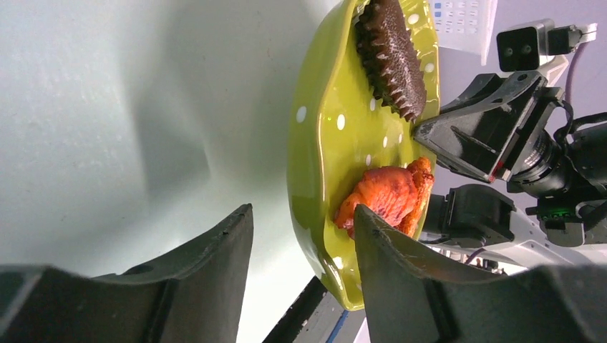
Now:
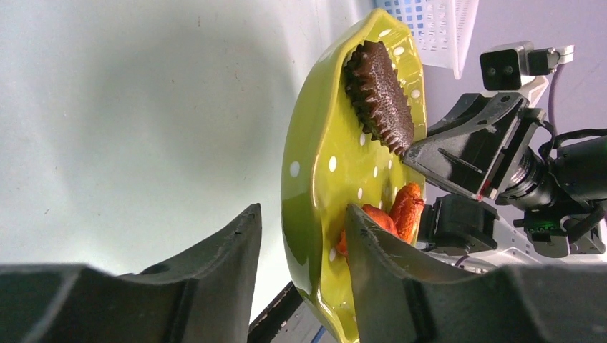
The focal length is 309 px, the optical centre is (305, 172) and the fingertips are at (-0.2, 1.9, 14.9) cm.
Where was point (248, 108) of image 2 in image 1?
[278, 92]
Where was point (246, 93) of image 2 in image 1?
[278, 74]
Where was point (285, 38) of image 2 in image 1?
[317, 13]
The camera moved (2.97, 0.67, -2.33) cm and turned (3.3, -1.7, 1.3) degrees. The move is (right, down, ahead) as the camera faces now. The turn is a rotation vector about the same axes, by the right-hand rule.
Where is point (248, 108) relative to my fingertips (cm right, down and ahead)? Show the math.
Match in image 1: (278, 92)
Lens distortion: small
With the camera's turn undone = (278, 92) rotated by (-3.3, 1.7, -1.3) degrees = (286, 111)
Disparity in x = 286 - 248 = 38 px
Pixels from centre = 286 - 305 = -19 px
Depth = (focal length * move right - pixels from centre * move ahead) / disparity = (309 * 2.97 - (-19) * (-2.33)) / 38 = (917.73 - 44.27) / 38 = 873.46 / 38 = 23.0 cm
Right of the camera = (x - centre x) * depth / focal length = (248 - 305) * 23.0 / 309 = -4.2 cm
Down from the camera = (y - centre y) * depth / focal length = (108 - 172) * 23.0 / 309 = -4.8 cm
From the fingertips = (right, down, depth) - fingertips = (-4.2, -4.8, 23.0) - (-0.2, 1.9, 14.9) = (-4.0, -6.7, 8.1) cm
Between the fingers? no
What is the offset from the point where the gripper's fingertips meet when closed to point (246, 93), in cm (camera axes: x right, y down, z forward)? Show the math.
Match in image 1: (278, 74)
Lens distortion: small
With the camera's turn undone = (278, 74) rotated by (-3.3, 1.7, -1.3) degrees = (286, 94)
Disparity in x = 286 - 246 = 40 px
Pixels from centre = 286 - 305 = -19 px
Depth = (focal length * move right - pixels from centre * move ahead) / disparity = (309 * 2.97 - (-19) * (-2.33)) / 40 = (917.73 - 44.27) / 40 = 873.46 / 40 = 21.8 cm
Right of the camera = (x - centre x) * depth / focal length = (246 - 305) * 21.8 / 309 = -4.2 cm
Down from the camera = (y - centre y) * depth / focal length = (93 - 172) * 21.8 / 309 = -5.6 cm
From the fingertips = (right, down, depth) - fingertips = (-4.2, -5.6, 21.8) - (-0.2, 1.9, 14.9) = (-4.0, -7.5, 6.9) cm
Between the fingers? no
